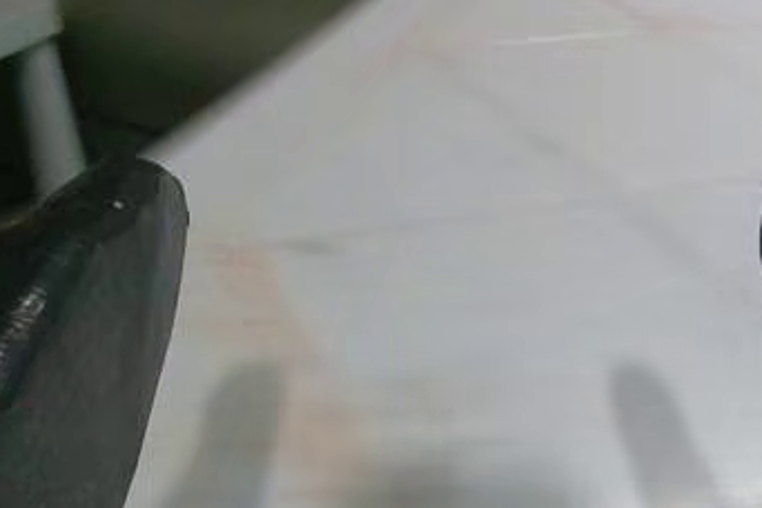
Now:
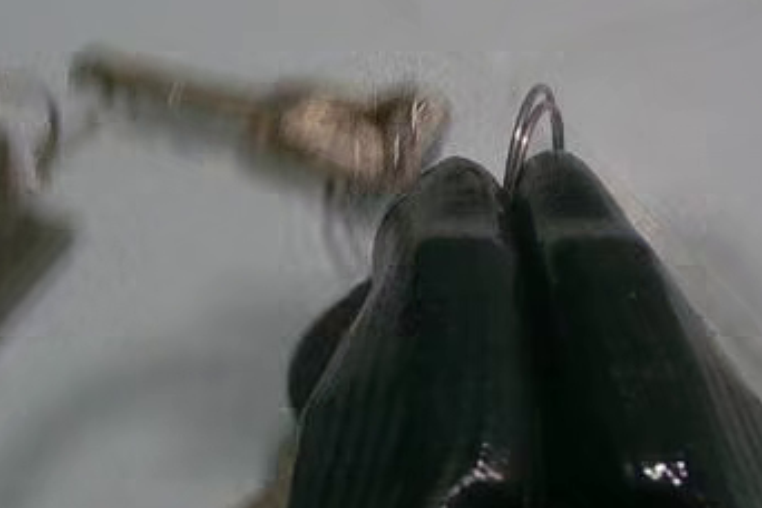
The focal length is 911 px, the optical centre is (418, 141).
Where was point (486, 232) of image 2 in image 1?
on the gripper
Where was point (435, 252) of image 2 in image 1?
on the gripper
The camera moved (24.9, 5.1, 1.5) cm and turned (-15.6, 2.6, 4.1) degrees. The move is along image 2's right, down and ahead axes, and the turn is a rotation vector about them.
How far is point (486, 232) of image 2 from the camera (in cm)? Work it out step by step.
In image 1: it moves with the camera, so can't triangulate
Estimated depth ≈ 7.5 cm
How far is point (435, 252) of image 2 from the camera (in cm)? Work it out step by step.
In image 1: it moves with the camera, so can't triangulate
Estimated depth ≈ 7.0 cm
